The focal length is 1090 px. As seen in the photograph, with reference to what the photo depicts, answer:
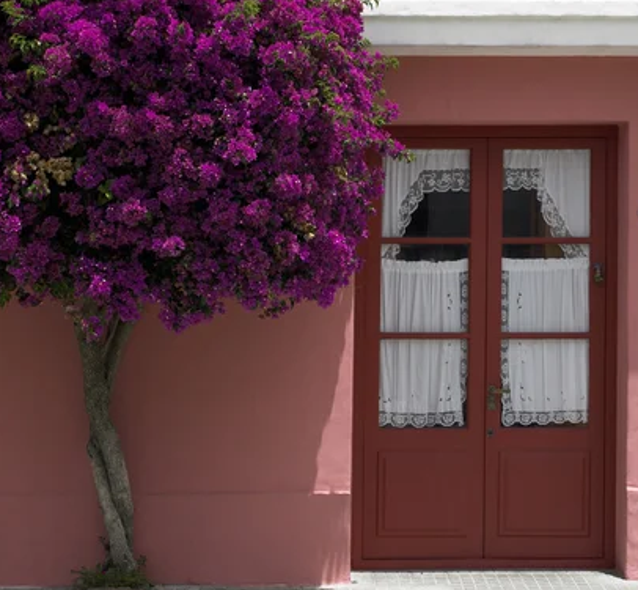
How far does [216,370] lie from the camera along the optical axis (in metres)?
6.27

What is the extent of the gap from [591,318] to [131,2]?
11.3 ft

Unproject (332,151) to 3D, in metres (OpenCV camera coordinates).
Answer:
(0.06, -0.66, 5.03)

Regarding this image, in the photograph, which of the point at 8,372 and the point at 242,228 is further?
the point at 8,372

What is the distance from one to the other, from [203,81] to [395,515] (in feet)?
9.99

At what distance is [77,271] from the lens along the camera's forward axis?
4789 mm

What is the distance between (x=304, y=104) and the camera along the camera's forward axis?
4.88 metres

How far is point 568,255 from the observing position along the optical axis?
260 inches

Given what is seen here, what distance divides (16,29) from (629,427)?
4024 mm

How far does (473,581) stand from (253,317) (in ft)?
6.49

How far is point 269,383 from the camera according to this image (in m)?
6.28

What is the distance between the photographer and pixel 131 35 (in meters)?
4.68

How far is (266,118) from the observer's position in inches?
190

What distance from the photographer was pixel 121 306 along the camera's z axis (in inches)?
192

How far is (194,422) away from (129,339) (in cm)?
63

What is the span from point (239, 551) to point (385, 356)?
4.70 feet

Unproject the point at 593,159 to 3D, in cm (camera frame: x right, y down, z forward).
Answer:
(165, -82, 656)

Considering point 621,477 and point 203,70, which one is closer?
point 203,70

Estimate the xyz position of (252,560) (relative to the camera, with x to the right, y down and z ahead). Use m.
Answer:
(-0.38, 1.52, 6.27)

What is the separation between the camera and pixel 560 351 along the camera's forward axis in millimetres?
6622

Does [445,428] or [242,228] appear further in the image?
[445,428]
